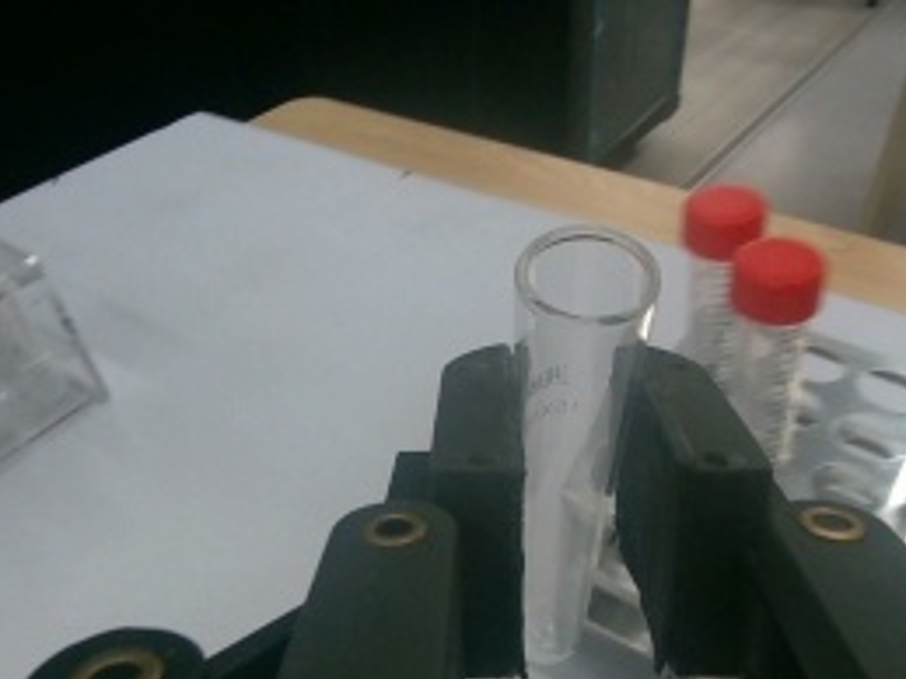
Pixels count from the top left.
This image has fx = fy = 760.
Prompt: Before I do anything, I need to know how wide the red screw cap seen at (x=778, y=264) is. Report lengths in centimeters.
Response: approx. 1.8 cm

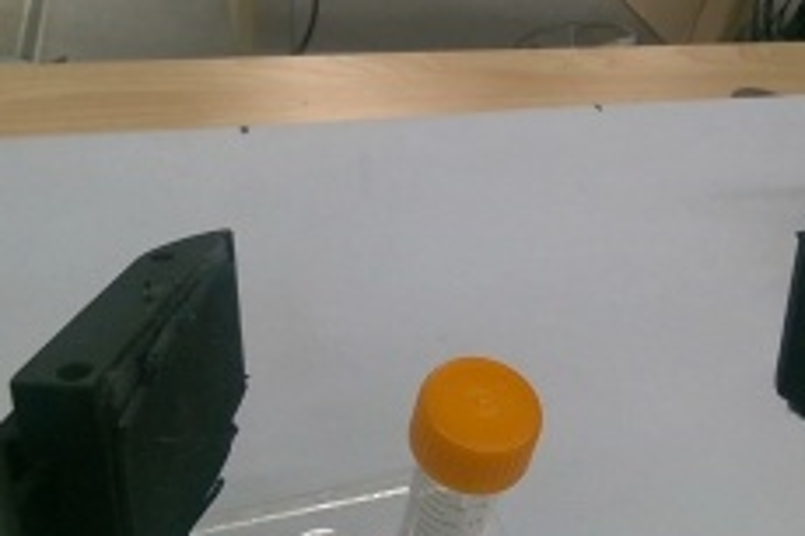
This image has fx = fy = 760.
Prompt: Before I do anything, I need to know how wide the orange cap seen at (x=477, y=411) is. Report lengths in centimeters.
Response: approx. 2.0 cm

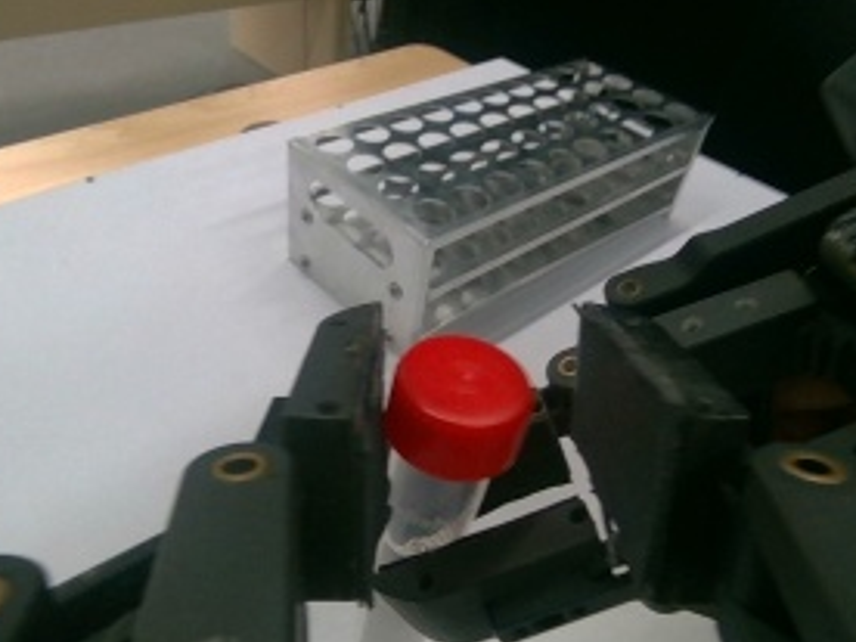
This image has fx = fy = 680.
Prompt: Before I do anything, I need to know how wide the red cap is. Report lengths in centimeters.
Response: approx. 2.0 cm

